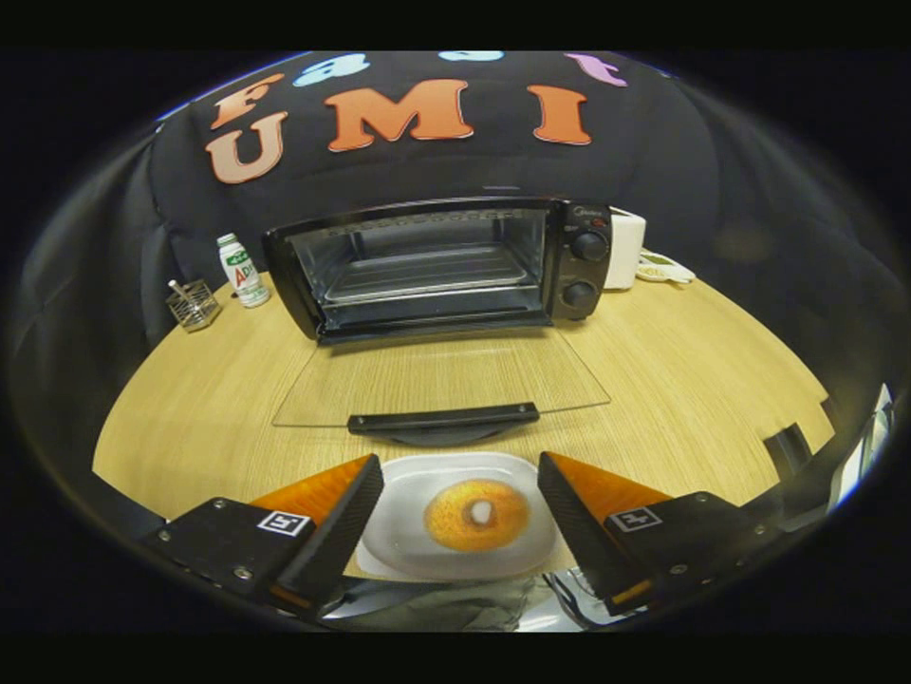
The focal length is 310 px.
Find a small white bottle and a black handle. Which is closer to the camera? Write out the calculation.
Small white bottle: at (234, 257), depth ~ 45.9 cm
Black handle: at (436, 428), depth ~ 23.2 cm
Depths: 23.2 < 45.9
Closer: black handle
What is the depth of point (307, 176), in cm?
65.2
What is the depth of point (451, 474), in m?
0.23
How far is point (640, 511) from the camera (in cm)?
7.8
